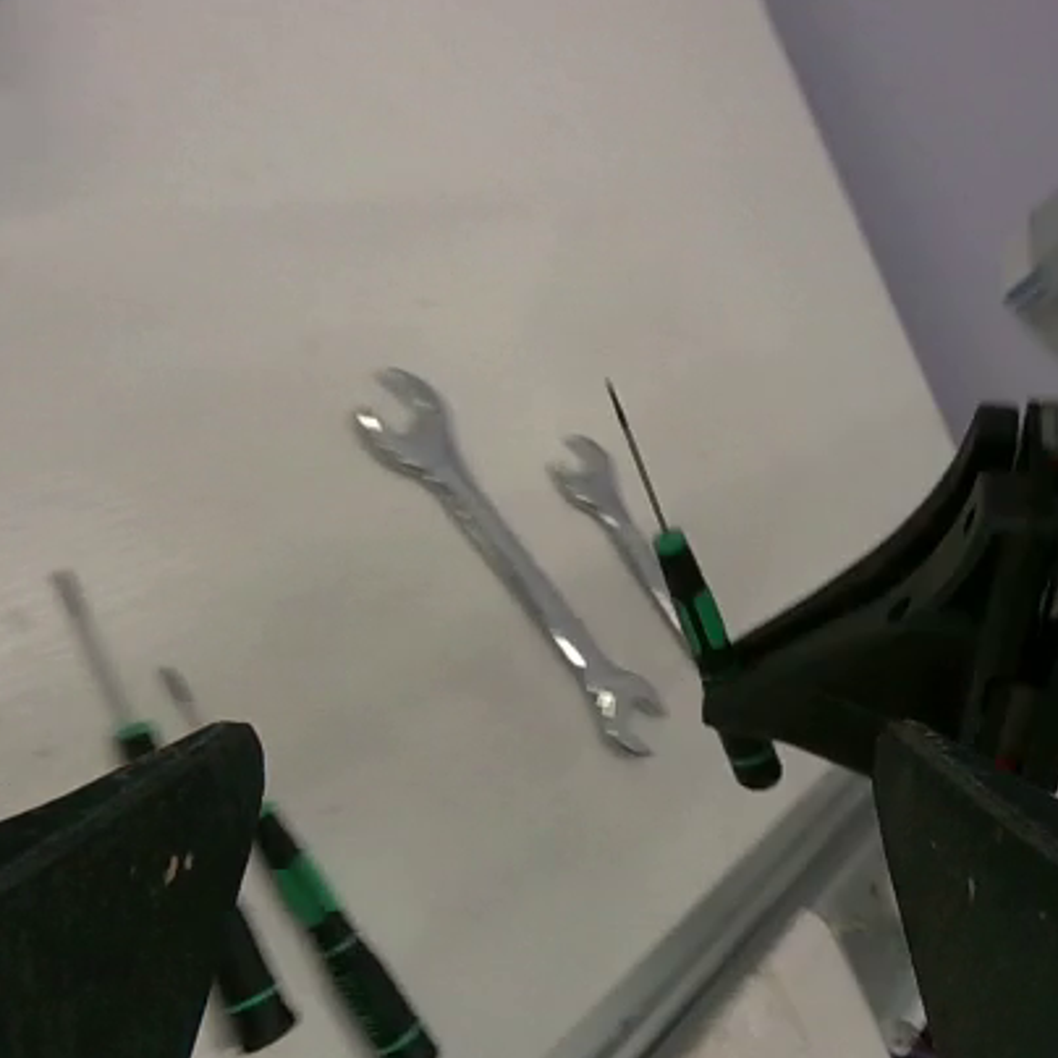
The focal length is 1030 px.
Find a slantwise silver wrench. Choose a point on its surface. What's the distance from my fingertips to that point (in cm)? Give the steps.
Where the fingertips would meet: at (563, 745), depth ≈ 14.9 cm
Slantwise silver wrench: at (420, 449), depth ≈ 38.5 cm
Ahead = object depth - fingertip depth = 38.5 - 14.9 = 23.6 cm
Right of the fingertips ≈ -6.3 cm
Down from the fingertips ≈ -8.5 cm
Distance = √(ahead² + right² + down²) = √(23.6² + (-6.3)² + (-8.5)²) = 25.9 cm
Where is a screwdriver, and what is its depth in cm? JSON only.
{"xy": [758, 768], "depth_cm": 33.6}
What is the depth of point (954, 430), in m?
0.74
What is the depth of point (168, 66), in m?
0.35
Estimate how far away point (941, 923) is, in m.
0.12
